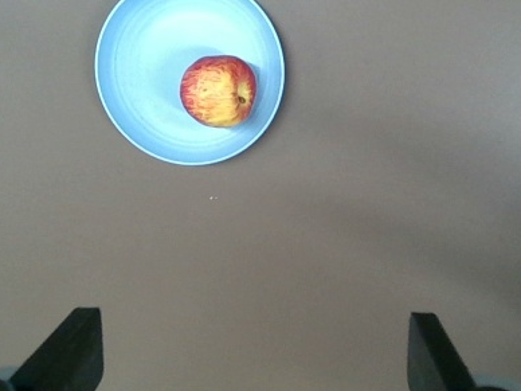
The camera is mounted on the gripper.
1. A snug case is made for the blue plate at [175, 19] and another for the apple at [218, 86]. Which case should the gripper reach for to store the blue plate at [175, 19], the bigger box or the smaller box?
the bigger box
2. If the blue plate at [175, 19] swapped spots with whatever lies at the centre of the frame, would the blue plate at [175, 19] head right or left?
right
3. Should a planner that only sees the right half of the picture be able to grasp the blue plate at [175, 19]?
no
